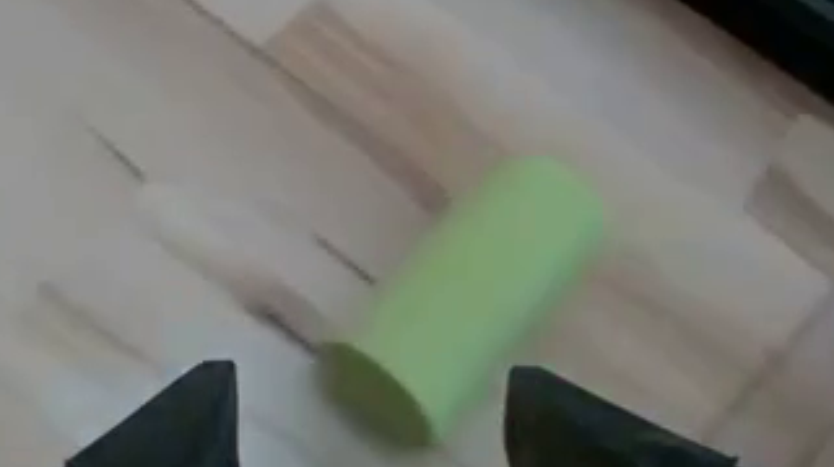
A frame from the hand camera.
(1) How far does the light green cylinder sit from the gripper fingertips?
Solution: Roughly 7.1 cm.
